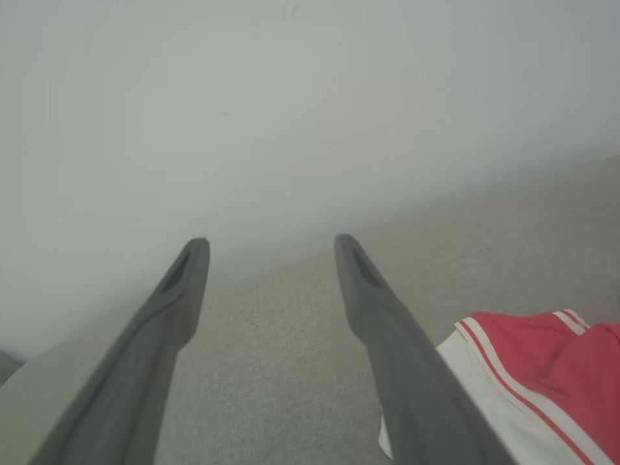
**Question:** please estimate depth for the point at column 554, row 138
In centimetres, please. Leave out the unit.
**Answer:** 56.5

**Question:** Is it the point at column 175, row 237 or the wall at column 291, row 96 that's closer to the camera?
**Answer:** wall at column 291, row 96

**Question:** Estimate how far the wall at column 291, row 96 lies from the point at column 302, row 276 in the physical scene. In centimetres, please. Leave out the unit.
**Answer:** 23.1

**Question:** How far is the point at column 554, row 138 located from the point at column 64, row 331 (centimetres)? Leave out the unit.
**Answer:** 94.1

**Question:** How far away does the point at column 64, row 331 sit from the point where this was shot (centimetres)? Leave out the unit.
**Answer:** 54.0

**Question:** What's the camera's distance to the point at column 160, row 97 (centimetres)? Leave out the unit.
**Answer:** 36.1

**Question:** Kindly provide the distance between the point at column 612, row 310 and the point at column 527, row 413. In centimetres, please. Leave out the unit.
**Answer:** 14.0

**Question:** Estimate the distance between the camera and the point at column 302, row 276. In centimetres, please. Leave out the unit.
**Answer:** 38.2

